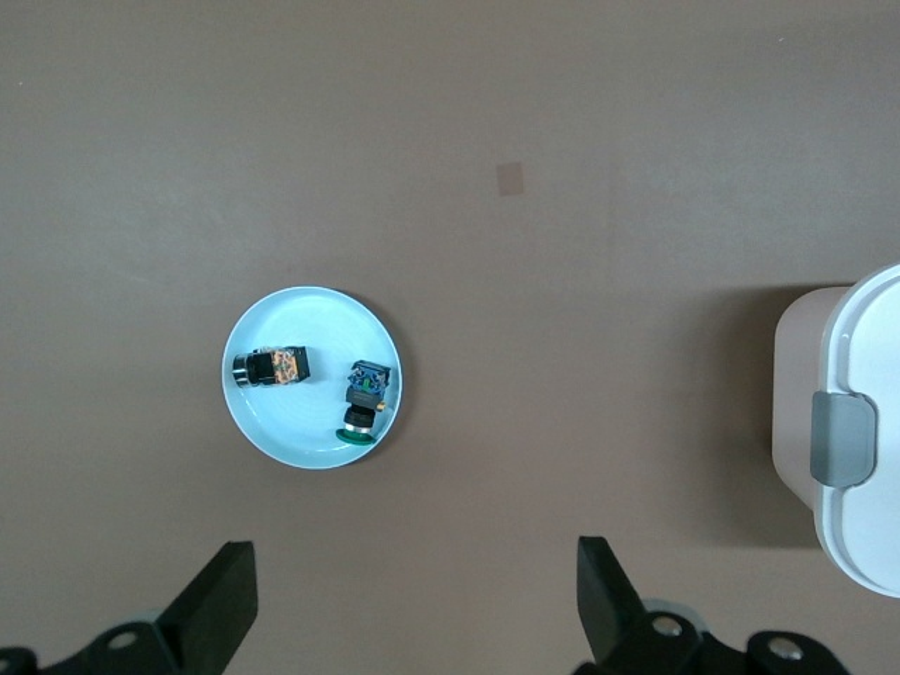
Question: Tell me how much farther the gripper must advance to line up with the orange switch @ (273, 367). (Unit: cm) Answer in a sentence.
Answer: Projected onto the approach axis, the distance from the fingertips to the orange switch @ (273, 367) comes to 36.7 cm.

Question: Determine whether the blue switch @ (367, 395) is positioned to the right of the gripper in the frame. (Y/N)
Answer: N

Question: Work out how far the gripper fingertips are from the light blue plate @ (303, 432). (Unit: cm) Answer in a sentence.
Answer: From the end effector fingertips to the light blue plate @ (303, 432) it is 42.8 cm.

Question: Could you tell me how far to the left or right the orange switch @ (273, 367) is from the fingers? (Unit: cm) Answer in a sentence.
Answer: Relative to the jaws, the side-to-side position of the orange switch @ (273, 367) is 16.6 cm to the left.

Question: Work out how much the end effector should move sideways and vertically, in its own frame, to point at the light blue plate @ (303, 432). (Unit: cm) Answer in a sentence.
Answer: The sideways and vertical offset from the gripper's axis to the light blue plate @ (303, 432) is 14.8 cm to the left and 6.5 cm down.

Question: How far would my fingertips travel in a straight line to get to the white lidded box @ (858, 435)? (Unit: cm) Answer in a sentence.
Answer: The distance separating the white lidded box @ (858, 435) from the fingertips is 34.6 cm.

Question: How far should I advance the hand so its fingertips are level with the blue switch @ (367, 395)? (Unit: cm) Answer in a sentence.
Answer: The along-axis distance from the fingertips to the blue switch @ (367, 395) works out to 36.4 cm.

